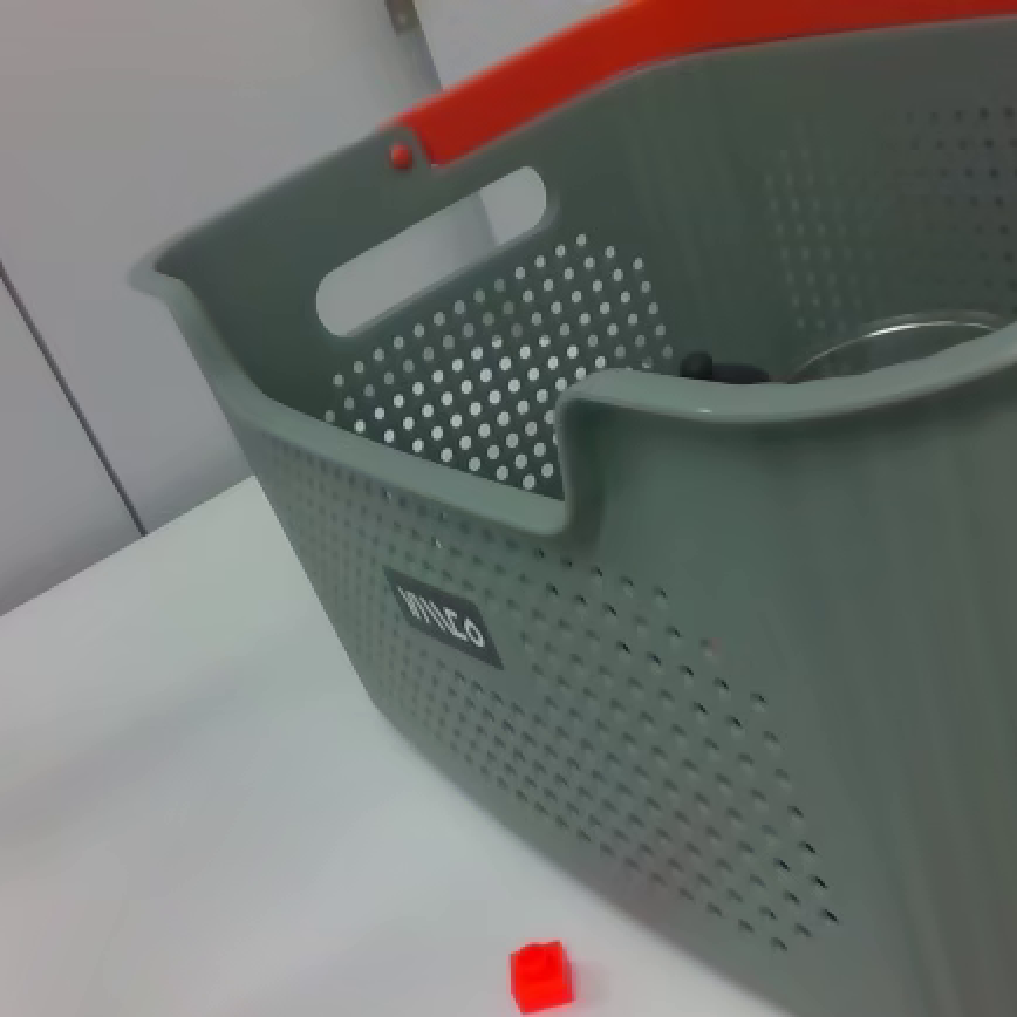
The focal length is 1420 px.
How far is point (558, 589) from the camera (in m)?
0.32
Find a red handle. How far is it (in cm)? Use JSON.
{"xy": [640, 33], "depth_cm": 55.3}
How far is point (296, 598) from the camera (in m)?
0.66
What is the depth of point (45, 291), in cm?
76.4
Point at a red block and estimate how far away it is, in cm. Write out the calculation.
Location: (540, 966)
Edge pixels: (536, 944), (545, 1009)
Apparent size = √((545 - 536)² + (1009 - 944)²) = 66 px
Real size ≈ 1.8 cm
Depth = focal length × real size / apparent size = 1420 × 1.8 / 66 = 38.7 cm
